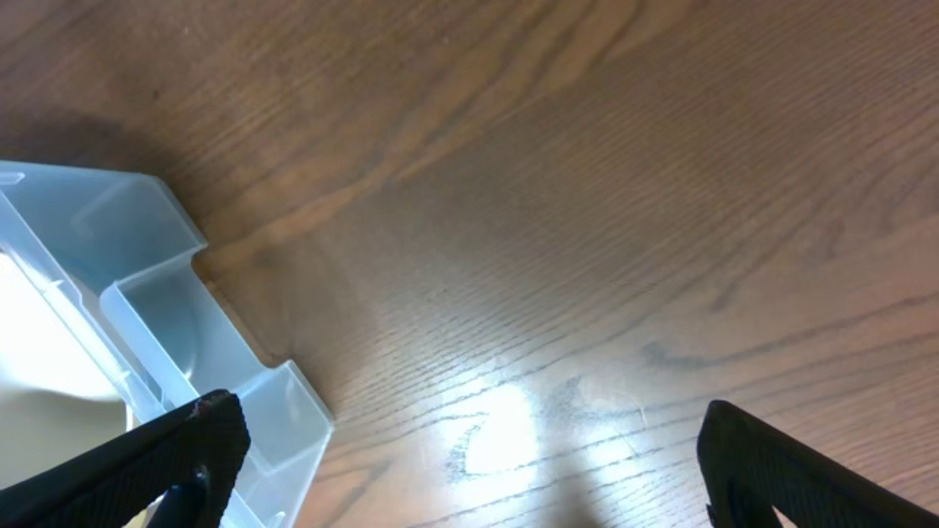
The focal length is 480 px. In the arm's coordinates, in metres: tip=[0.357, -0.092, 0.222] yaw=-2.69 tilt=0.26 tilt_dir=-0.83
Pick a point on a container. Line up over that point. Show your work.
Container: at (103, 241)
Going straight down, the gripper lands at: (492, 251)
Error right in the image: about -0.226 m
Error up in the image: about 0.012 m
Image right, in the arm's axes = (cos(yaw), sin(yaw)) = (cos(-2.69), sin(-2.69)) = (-0.900, -0.436)
Image up, in the arm's axes = (-sin(yaw), cos(yaw)) = (0.436, -0.900)
Move = error right * image right + error up * image up = -0.226 * (-0.900, -0.436) + 0.012 * (0.436, -0.900) = (0.209, 0.088) m
New position = tip + move = (0.357, -0.092) + (0.209, 0.088) = (0.566, -0.004) m
Distance to move = sqrt(0.209^2 + 0.088^2) = 0.227 m
Lined up before the move (within 0.02 m)? 0.227 >= 0.02, so no
